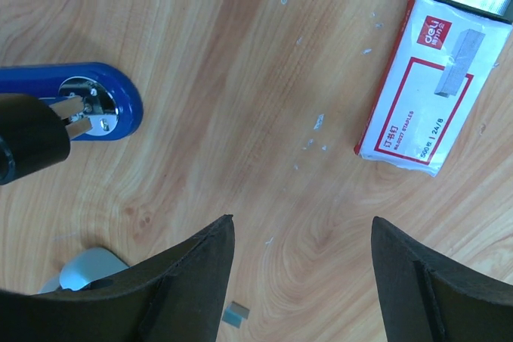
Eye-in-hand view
Is the red-and-white box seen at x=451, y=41 left or right of the gripper, and by how much?
2.3 inches right.
Compared with the jaws, is the stapler on the left or the right?
Left.
How far must the end effector move forward until its tips are level with the stapler?
1.7 inches.
Work out how far the red-and-white box is from the camera's viewpoint.
4.9 inches.
